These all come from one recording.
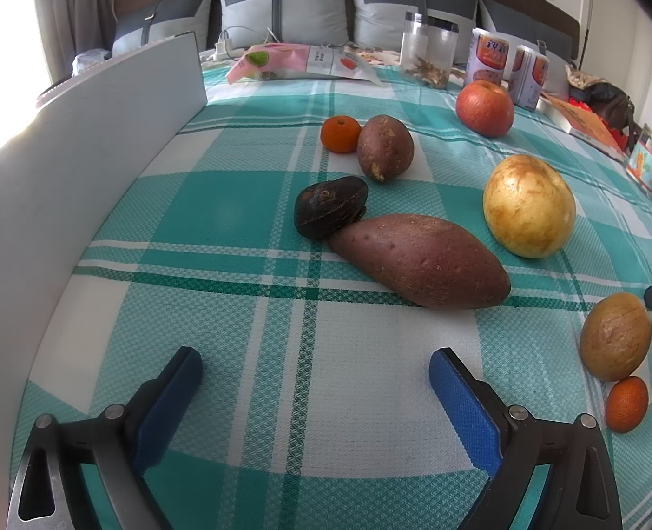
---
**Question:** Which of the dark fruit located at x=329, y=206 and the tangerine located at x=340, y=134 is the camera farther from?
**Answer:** The tangerine is the farther one.

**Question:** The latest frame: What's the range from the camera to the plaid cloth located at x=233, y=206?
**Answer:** Estimated at 16.8 centimeters.

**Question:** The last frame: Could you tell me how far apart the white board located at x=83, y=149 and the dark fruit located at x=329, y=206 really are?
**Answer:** Roughly 16.8 centimeters.

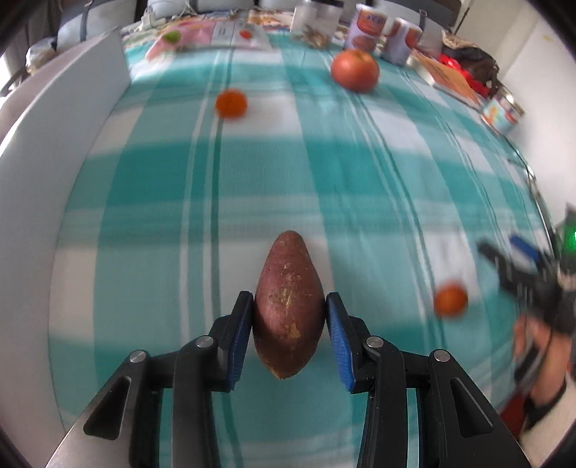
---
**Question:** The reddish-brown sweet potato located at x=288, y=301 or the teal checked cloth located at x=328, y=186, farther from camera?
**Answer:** The more distant is the teal checked cloth.

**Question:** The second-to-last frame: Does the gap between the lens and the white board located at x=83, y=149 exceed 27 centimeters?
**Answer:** No

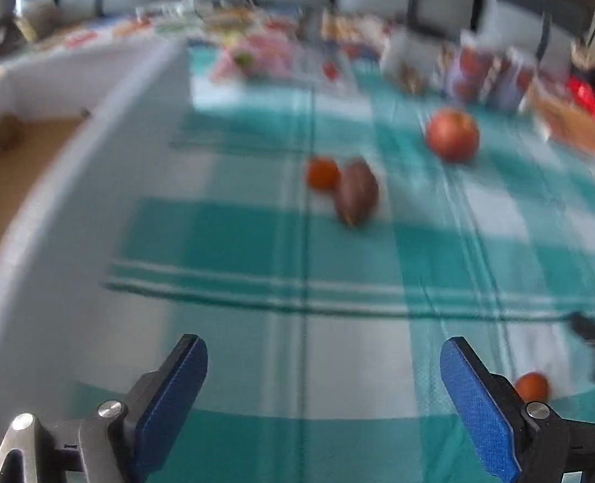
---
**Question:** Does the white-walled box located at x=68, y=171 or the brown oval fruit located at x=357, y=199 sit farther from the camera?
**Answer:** The brown oval fruit is further.

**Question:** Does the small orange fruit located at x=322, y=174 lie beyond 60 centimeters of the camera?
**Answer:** No

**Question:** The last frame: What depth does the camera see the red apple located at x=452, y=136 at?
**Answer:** The camera is 35.0 centimeters from the red apple located at x=452, y=136.

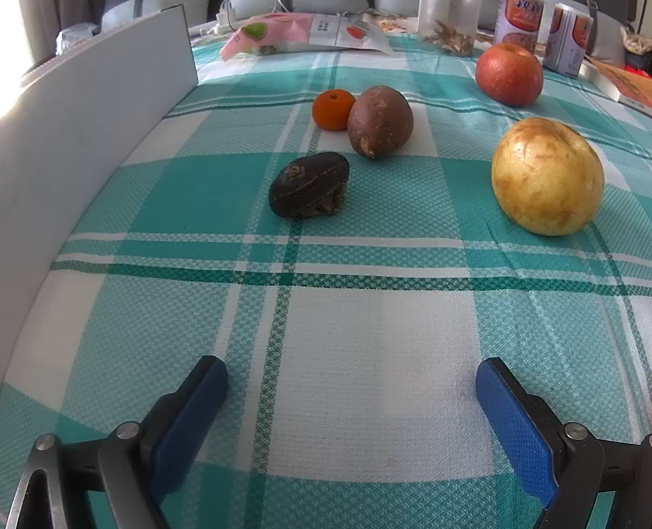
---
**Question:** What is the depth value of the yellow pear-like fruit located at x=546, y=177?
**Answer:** Depth: 11.8 centimeters.

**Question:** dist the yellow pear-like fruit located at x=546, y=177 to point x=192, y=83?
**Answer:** They're about 34.1 centimeters apart.

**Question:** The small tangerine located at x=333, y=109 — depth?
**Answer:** Maybe 20.4 centimeters.

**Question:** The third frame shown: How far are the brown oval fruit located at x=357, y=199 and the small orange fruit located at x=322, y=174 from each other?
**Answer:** About 5.0 centimeters.

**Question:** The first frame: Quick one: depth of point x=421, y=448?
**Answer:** I'd say 8.9 centimeters.

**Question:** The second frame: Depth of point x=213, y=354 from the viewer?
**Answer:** Roughly 6.8 centimeters.

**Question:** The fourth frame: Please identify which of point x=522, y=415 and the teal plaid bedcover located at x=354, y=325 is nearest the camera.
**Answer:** Closer: point x=522, y=415

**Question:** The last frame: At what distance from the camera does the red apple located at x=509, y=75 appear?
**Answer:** 22.4 centimeters from the camera.

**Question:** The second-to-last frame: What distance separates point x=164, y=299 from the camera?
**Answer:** Somewhere near 23.4 centimeters.

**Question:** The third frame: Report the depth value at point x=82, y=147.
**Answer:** Approximately 18.2 centimeters.

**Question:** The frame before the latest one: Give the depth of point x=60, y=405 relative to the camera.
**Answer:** 15.5 centimeters or so.

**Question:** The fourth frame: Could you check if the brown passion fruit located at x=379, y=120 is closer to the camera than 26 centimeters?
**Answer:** Yes

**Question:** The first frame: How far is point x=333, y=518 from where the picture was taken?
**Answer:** It's about 7.2 centimeters away.

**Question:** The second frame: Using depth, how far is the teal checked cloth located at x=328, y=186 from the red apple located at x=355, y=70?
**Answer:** I get 18.5 centimeters.

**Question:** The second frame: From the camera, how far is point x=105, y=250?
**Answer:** About 13.5 centimeters from the camera.

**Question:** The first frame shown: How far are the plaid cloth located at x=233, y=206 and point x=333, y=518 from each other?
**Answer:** About 16.9 centimeters apart.

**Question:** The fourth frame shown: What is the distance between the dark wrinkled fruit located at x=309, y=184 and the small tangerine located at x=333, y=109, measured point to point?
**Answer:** About 9.1 centimeters apart.

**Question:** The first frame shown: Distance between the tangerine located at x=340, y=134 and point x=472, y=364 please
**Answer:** Close to 17.3 centimeters.

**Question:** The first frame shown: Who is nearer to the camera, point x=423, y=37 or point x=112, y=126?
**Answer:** It looks like point x=112, y=126 is nearer.

